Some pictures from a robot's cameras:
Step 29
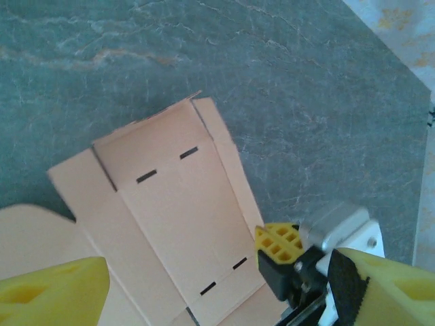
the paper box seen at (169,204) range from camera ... 26.1 centimeters
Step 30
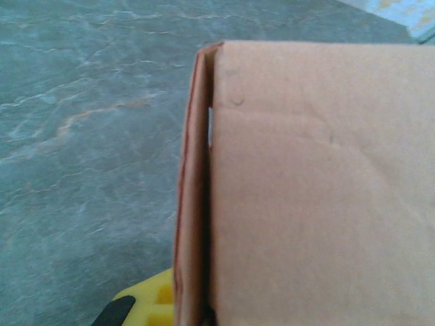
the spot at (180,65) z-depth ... 27.3 centimeters
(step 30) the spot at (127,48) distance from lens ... 25.2 centimeters
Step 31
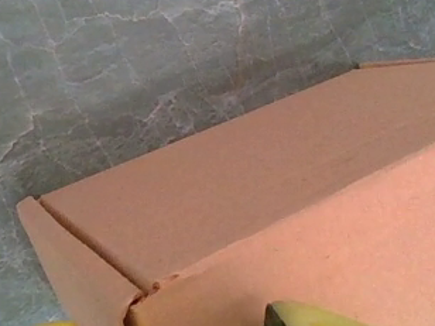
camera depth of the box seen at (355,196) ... 10.4 centimeters
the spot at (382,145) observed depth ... 12.2 centimeters
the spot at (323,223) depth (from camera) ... 10.1 centimeters
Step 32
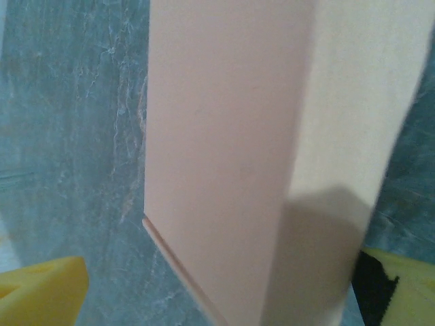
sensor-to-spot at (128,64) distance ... 20.3 centimeters
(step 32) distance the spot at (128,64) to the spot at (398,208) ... 19.4 centimeters
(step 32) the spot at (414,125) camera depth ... 10.3 centimeters
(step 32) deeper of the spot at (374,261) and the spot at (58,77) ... The spot at (58,77)
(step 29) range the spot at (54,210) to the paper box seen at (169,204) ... 9.8 centimeters
